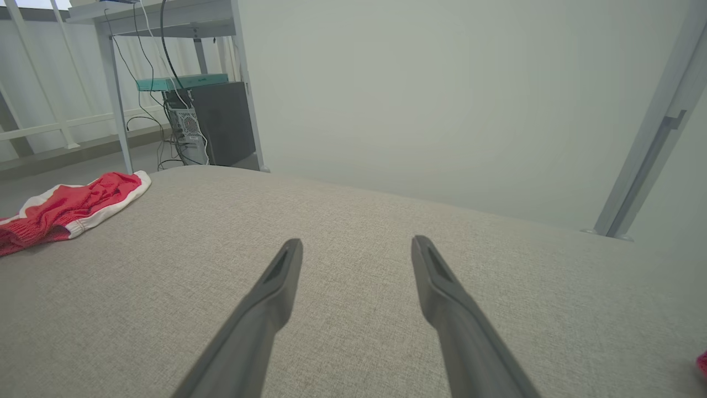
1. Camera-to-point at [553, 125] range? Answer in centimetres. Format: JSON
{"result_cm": 55.3}
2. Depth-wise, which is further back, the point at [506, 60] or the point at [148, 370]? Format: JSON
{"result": "point at [506, 60]"}
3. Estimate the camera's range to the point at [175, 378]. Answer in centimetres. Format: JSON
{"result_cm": 18.2}
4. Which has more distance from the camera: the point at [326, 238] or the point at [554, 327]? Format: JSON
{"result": "point at [326, 238]"}
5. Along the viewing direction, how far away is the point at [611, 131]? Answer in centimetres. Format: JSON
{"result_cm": 51.7}
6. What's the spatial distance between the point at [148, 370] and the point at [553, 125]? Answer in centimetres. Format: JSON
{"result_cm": 73.3}
